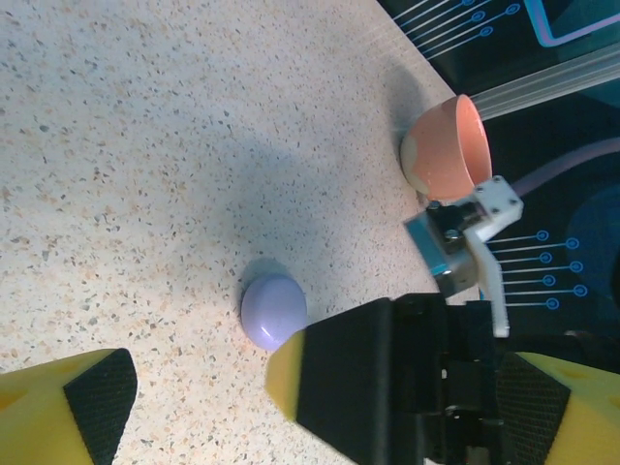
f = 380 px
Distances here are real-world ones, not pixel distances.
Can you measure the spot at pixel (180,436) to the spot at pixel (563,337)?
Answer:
18.8 centimetres
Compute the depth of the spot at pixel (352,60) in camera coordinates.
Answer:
39.7 centimetres
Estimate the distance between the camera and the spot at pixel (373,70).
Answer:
43.4 centimetres
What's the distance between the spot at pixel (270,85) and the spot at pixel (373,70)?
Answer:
19.2 centimetres
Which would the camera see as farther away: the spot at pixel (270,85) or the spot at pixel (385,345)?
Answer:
the spot at pixel (270,85)
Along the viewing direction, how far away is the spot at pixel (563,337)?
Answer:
15.7 centimetres
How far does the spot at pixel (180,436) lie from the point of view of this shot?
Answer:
19.4 centimetres
